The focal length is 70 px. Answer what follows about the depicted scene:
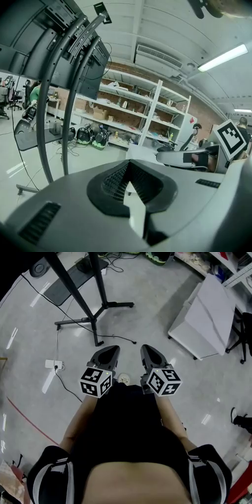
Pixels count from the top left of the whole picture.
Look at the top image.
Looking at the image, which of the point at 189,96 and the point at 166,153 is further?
the point at 189,96

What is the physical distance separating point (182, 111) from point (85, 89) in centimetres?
234.8

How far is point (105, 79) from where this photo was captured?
225.1 centimetres

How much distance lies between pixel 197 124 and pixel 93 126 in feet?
7.712

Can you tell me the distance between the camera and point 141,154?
48.98 inches

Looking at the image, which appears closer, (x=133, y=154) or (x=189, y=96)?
(x=133, y=154)

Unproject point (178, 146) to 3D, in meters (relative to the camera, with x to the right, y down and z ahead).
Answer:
(1.615, 0.639, 1.975)

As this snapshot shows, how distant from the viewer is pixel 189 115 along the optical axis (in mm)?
1820

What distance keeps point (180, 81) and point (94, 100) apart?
9.360ft

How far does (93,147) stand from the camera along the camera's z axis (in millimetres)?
1636

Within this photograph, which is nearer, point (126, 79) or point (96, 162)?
point (96, 162)

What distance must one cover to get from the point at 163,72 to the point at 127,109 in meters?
1.774

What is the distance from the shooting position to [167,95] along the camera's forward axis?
2.046 m

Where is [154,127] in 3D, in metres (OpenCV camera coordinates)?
(0.989, 0.061, 2.504)

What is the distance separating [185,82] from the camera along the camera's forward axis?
1880mm

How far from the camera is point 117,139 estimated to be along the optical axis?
6.655ft

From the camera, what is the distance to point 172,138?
2.118 metres
